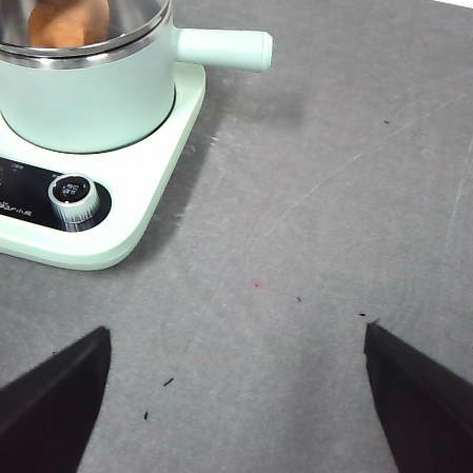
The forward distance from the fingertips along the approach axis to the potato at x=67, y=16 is 0.291 m.
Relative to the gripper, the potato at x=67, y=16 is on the left.
